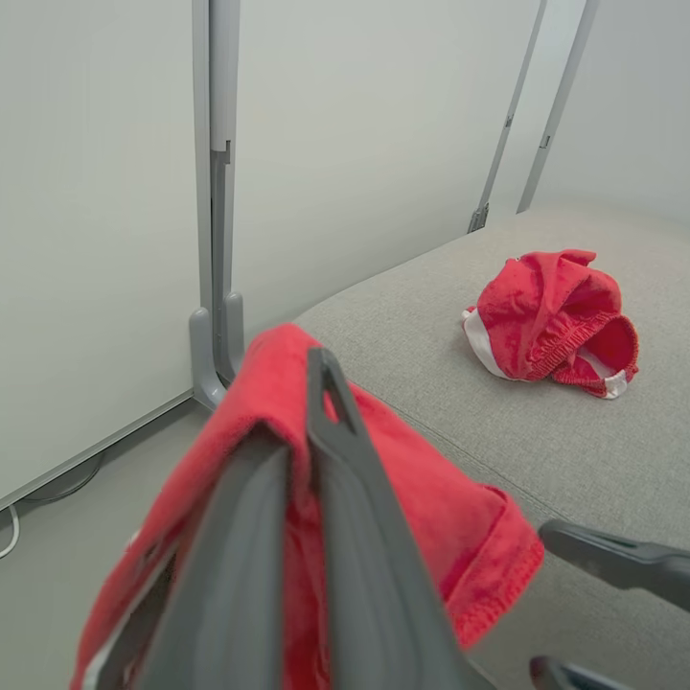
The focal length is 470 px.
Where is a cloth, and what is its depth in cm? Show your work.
Location: (546, 327)
Opposite edges: (477, 300), (635, 332)
Size in the image = √((635 − 477)² + (332 − 300)²) = 161 px
Physical size ≈ 16.1 cm
Distance = focal length × physical size ÷ size in the image = 470 × 16.1 ÷ 161 = 47.0 cm
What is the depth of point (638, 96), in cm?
113.8
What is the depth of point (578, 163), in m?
1.31
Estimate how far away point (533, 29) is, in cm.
125.3
